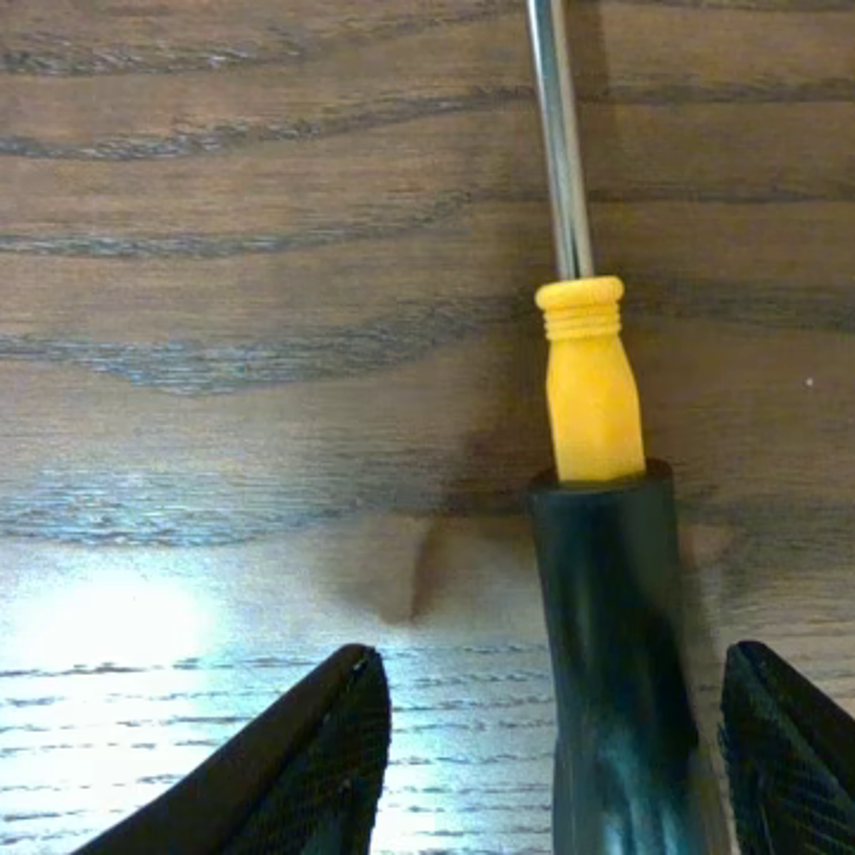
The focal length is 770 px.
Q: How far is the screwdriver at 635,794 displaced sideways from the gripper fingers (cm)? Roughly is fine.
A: Right by 1 centimeter
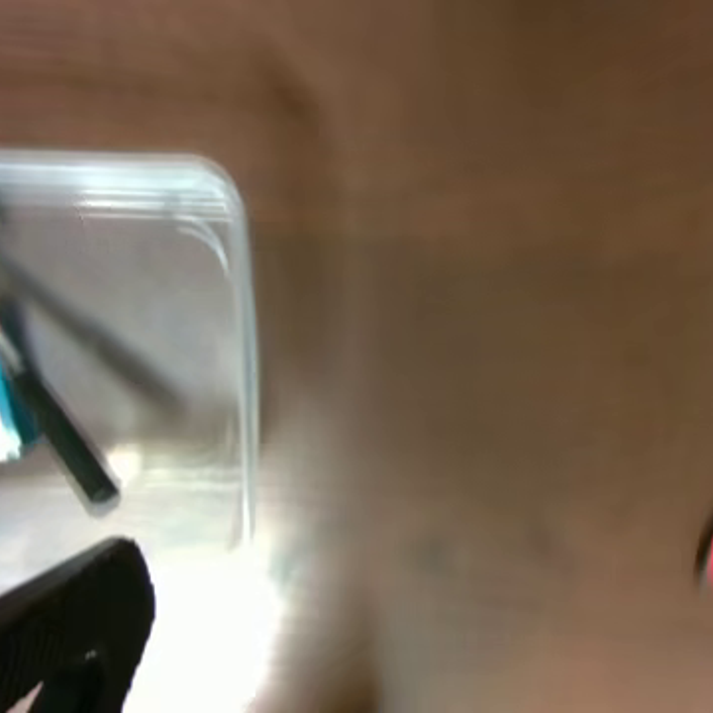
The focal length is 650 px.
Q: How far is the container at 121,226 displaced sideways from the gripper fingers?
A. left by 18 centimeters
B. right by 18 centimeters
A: A. left by 18 centimeters
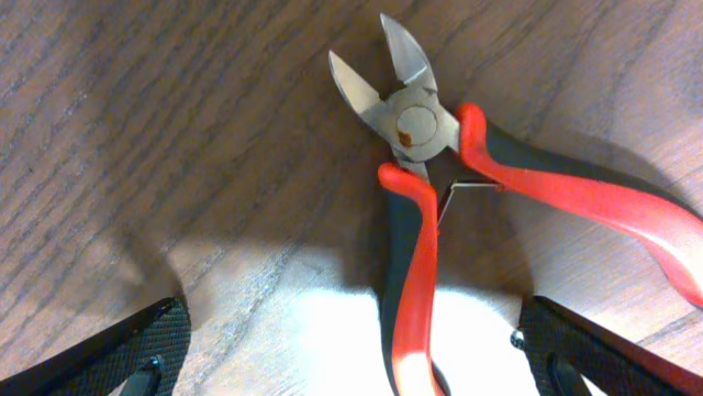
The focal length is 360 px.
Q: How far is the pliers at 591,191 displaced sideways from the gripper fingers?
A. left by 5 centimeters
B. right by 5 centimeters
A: B. right by 5 centimeters
